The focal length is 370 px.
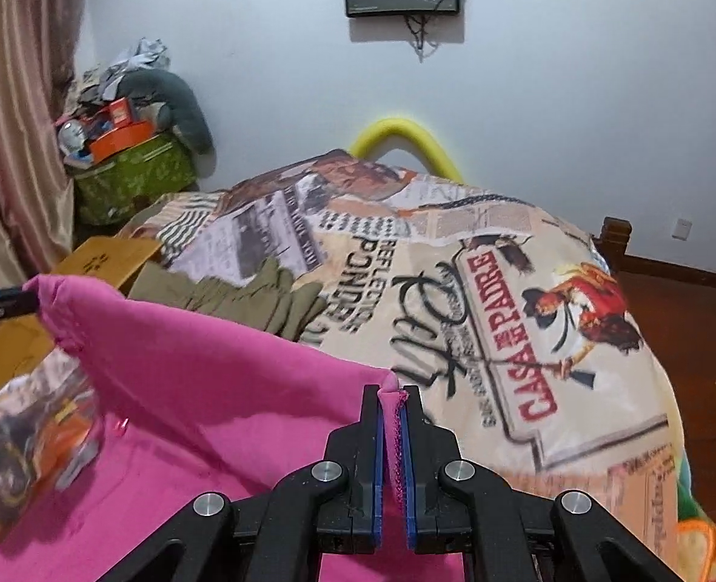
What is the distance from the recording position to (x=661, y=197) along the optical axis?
113.5cm

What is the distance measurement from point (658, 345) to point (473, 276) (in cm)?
110.4

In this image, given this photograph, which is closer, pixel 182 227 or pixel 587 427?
pixel 587 427

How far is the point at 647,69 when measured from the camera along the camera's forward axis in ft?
2.860

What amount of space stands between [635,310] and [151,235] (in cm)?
168.1

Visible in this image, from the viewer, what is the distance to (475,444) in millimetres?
302

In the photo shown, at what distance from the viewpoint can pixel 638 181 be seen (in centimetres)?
114.3

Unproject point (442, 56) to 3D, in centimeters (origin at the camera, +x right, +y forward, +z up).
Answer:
(28.5, 113.3, 85.0)

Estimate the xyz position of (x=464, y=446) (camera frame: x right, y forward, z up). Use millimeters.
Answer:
(93, 300, -137)

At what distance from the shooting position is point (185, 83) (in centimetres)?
135.7

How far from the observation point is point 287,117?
144.5 centimetres

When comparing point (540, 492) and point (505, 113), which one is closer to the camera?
point (540, 492)

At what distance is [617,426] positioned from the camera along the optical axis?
0.270 meters

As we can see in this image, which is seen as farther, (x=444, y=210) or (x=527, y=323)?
(x=444, y=210)

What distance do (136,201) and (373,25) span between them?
1.055 m

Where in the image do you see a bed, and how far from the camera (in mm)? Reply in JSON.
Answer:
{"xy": [519, 293], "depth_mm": 426}

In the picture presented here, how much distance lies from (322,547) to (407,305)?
42.3cm

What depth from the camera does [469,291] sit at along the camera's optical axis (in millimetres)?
468
